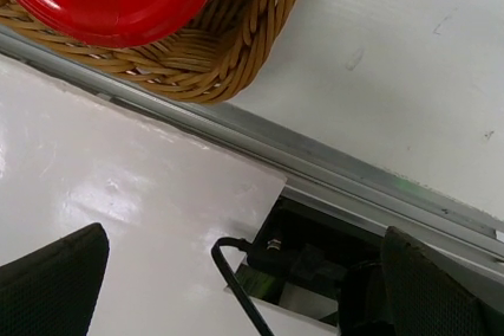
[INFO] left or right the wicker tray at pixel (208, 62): left
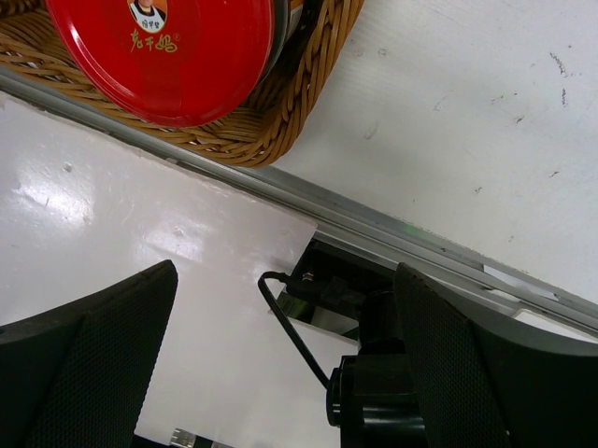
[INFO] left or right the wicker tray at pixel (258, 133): left
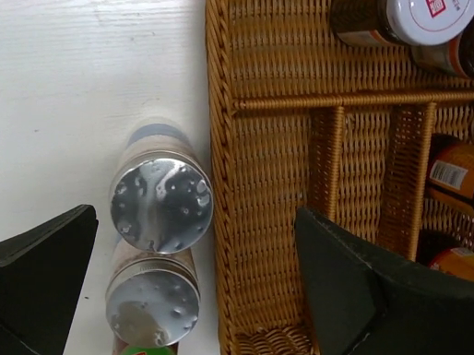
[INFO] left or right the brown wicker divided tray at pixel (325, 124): right
